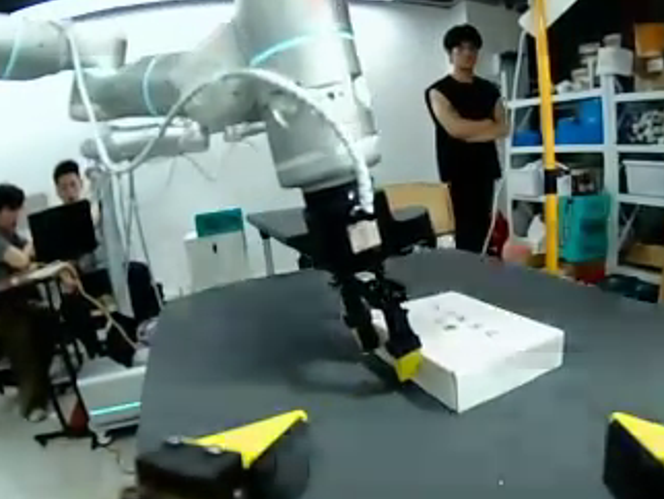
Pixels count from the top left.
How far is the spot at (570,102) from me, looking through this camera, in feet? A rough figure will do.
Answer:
9 feet.
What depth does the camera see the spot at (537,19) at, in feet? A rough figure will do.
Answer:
4 feet.
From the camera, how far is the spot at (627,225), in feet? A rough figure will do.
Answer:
8 feet.
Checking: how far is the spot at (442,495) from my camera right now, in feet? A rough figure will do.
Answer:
1 foot.
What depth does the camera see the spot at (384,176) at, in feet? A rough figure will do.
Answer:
12 feet.
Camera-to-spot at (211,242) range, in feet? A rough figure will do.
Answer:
10 feet.
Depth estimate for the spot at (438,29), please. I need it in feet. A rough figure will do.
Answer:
12 feet.
